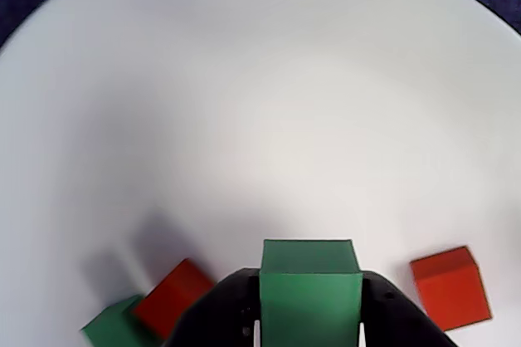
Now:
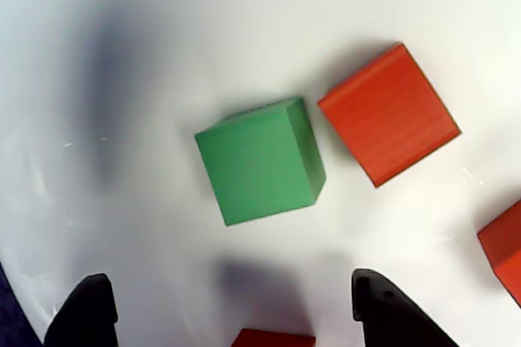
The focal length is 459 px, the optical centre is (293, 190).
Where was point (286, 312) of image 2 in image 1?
out of view
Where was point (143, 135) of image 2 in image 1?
[74, 312]
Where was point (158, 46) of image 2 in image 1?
[67, 266]
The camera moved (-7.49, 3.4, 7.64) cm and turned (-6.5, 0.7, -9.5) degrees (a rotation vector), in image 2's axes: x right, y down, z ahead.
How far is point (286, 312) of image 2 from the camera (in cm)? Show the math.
In image 1: out of view, so can't triangulate
Depth ≈ 12.4 cm
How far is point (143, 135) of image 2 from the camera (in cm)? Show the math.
In image 1: (74, 312)
Lens distortion: too large to triangulate
Depth ≈ 11.7 cm
